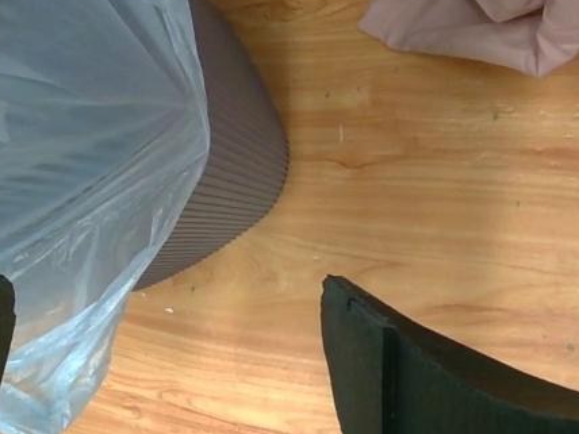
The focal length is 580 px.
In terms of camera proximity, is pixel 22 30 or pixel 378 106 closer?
pixel 22 30

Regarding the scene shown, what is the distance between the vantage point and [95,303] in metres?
0.218

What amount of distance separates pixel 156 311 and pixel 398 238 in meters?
0.184

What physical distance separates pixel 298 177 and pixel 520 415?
1.117 feet

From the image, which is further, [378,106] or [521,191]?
[378,106]

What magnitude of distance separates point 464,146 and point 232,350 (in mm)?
202

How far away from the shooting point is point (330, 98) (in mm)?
402

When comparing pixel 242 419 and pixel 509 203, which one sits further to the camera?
pixel 242 419

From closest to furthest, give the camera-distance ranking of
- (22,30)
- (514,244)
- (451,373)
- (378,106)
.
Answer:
(451,373) < (22,30) < (514,244) < (378,106)

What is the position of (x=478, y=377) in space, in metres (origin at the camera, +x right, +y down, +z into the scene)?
(0.026, 0.023, 0.089)

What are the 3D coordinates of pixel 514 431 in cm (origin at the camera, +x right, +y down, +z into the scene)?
(2.4, 2.3, 6.7)

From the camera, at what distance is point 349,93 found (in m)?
0.397

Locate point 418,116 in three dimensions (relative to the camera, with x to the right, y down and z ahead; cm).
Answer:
(7.8, -6.3, 38.1)

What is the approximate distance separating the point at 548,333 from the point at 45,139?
0.976 ft

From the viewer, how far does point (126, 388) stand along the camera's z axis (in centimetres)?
43.5

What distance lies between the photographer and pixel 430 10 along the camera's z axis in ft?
1.195

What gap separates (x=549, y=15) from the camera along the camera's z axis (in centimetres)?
25.5

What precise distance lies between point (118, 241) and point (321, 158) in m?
0.217

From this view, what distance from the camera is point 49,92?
0.147 m

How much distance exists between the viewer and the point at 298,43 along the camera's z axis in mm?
412

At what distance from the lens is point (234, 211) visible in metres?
0.340

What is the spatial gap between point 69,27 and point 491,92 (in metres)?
0.281

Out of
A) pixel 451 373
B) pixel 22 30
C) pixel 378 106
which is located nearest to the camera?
pixel 451 373
